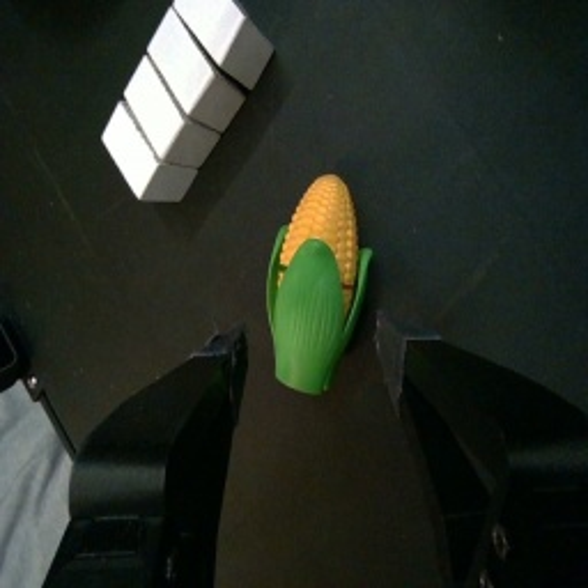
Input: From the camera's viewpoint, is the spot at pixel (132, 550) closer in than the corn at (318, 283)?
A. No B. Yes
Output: B.
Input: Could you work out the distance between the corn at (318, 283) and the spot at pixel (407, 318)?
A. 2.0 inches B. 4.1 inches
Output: A.
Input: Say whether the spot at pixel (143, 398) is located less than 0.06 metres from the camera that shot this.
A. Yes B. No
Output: B.
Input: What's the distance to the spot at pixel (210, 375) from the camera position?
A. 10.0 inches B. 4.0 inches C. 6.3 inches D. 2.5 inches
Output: B.
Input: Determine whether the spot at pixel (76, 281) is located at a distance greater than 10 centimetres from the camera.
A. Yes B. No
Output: A.
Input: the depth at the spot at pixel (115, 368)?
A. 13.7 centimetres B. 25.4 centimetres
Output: B.
